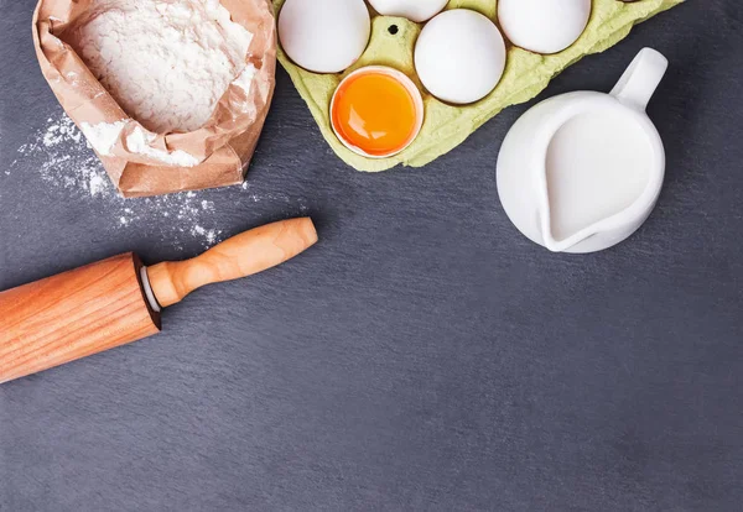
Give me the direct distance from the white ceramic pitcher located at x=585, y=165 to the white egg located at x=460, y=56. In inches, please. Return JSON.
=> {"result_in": 3.1}
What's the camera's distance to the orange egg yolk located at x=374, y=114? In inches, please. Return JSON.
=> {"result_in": 22.4}
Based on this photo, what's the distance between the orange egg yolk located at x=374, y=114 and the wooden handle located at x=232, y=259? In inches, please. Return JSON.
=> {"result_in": 4.1}
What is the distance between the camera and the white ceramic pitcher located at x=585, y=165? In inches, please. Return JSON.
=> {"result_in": 21.9}
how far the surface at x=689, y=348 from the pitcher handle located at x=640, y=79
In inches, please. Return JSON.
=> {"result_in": 6.4}
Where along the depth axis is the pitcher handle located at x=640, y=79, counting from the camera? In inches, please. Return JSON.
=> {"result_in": 21.4}
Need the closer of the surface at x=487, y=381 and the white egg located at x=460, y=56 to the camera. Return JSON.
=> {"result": "white egg located at x=460, y=56"}
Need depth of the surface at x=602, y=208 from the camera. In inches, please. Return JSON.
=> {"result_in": 22.0}
